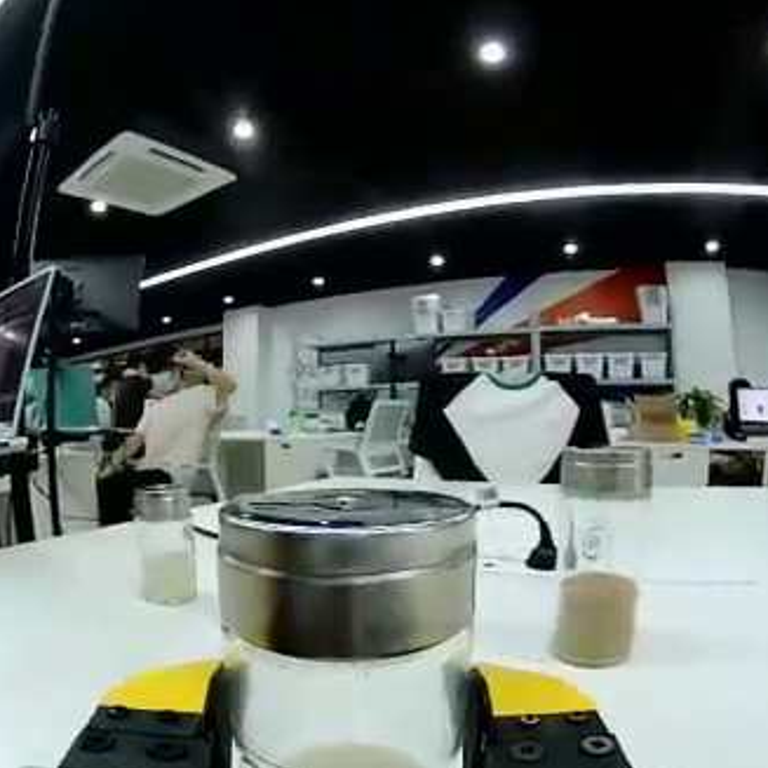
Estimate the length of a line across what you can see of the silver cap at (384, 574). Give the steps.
Real size ≈ 4.7 cm
Opposite edges: (219, 574), (473, 574)
Apparent size = 473 − 219 = 254 px
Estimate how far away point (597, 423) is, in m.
1.043
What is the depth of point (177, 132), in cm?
257.6
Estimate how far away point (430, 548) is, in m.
0.081
